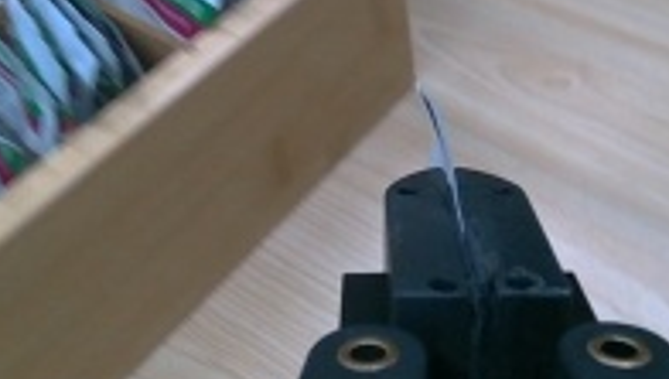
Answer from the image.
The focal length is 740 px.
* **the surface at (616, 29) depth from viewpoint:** 11 inches
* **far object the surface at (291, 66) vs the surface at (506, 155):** the surface at (506, 155)
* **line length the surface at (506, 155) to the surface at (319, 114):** 3 inches
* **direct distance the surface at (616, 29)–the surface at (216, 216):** 7 inches
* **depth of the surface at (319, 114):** 10 inches
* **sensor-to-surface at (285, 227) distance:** 10 inches
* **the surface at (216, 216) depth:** 9 inches
